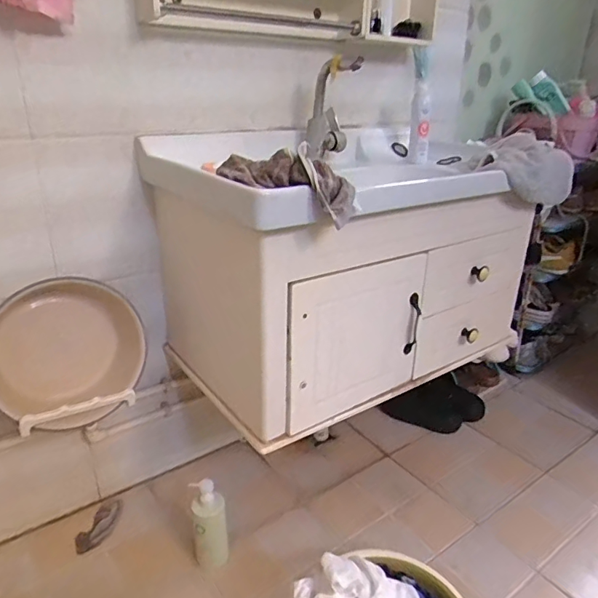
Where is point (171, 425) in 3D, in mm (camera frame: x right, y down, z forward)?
(-338, 335, 1303)

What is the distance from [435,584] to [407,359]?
0.432 meters

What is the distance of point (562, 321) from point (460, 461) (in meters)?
0.775

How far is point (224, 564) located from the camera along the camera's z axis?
109.7 cm

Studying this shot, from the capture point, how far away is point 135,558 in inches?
43.88

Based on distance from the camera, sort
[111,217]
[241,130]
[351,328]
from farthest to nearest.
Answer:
[241,130], [111,217], [351,328]

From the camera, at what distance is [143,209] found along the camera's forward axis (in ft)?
3.515

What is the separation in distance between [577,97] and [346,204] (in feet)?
3.962

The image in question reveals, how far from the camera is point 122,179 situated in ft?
3.353

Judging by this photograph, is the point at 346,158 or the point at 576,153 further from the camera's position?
the point at 576,153

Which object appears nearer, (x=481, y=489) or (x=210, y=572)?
(x=210, y=572)

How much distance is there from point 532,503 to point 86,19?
5.251 feet

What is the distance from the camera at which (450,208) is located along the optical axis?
1.071 m

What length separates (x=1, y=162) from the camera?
0.892 meters

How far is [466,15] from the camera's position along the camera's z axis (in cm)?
136.6

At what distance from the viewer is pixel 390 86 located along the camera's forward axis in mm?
1343

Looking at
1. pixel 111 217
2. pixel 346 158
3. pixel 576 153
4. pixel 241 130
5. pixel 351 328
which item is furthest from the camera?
pixel 576 153

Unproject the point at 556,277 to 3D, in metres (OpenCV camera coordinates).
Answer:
(0.941, -0.079, 1.799)

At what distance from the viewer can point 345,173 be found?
134.6 centimetres

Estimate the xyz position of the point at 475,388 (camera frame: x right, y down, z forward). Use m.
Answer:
(0.613, 0.312, 1.709)

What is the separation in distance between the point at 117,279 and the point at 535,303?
1462mm

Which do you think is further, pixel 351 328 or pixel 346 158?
pixel 346 158

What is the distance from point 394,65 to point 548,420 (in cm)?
121.5
